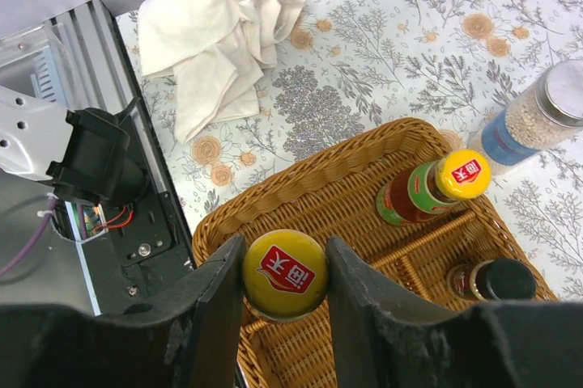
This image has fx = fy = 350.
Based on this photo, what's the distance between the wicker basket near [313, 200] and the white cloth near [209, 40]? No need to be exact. 0.24 metres.
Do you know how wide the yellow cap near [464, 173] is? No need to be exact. 0.03 metres.
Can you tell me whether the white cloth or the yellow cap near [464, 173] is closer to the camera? The yellow cap.
